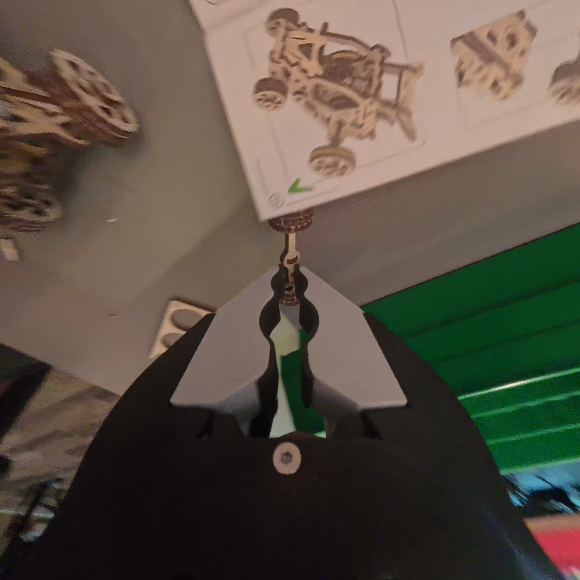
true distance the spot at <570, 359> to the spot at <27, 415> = 283.5 cm
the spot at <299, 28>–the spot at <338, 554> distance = 16.4 cm
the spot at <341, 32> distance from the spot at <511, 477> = 311.1 cm
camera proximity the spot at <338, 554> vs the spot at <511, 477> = The spot at <338, 554>
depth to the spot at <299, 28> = 10.2 cm
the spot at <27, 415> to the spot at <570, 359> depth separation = 168.8 cm
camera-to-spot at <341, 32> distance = 10.2 cm
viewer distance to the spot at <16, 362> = 29.1 cm
